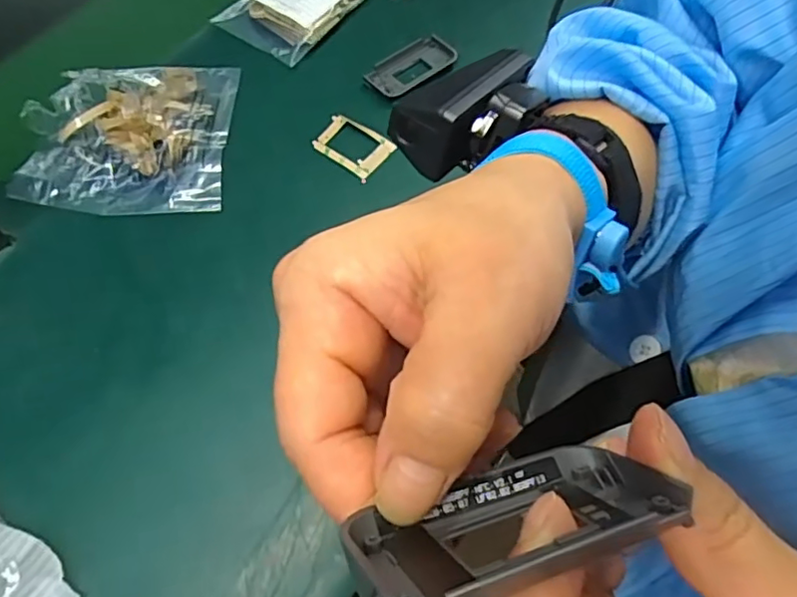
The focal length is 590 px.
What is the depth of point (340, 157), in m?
0.441
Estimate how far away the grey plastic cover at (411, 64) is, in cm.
48.4
